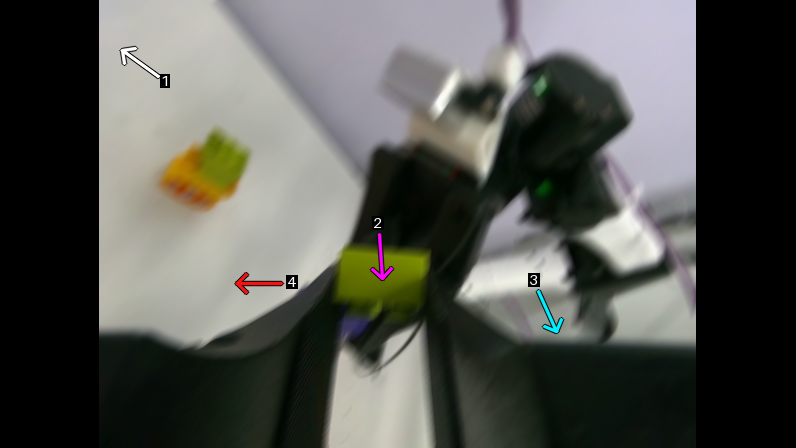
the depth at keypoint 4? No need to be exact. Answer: about 45 cm
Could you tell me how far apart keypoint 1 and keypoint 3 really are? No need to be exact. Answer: about 144 cm
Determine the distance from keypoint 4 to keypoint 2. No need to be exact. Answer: about 38 cm
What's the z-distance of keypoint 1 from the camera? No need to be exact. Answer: about 41 cm
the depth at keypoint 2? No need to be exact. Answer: about 13 cm
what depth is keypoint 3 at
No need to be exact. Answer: about 135 cm
